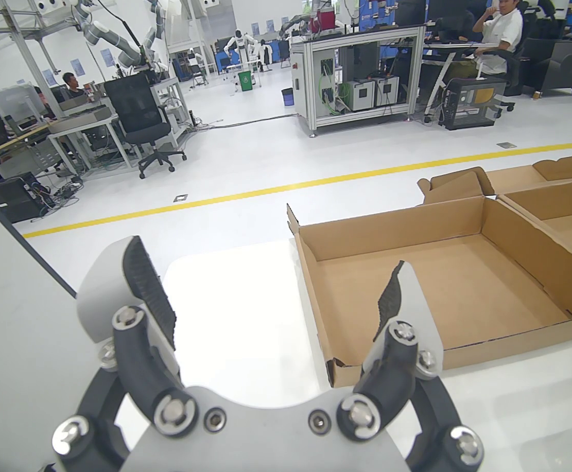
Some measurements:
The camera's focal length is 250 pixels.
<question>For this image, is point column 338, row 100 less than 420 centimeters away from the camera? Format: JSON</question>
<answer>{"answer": true}</answer>
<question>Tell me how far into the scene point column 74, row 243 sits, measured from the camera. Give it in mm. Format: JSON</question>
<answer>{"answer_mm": 1924}</answer>
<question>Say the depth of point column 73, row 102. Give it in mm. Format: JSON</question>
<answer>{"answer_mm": 3304}</answer>
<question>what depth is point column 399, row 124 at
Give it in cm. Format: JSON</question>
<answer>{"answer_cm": 291.7}</answer>
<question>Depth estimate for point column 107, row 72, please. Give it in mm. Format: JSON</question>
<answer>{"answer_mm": 3358}</answer>
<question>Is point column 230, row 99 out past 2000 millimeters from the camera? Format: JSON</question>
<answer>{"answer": true}</answer>
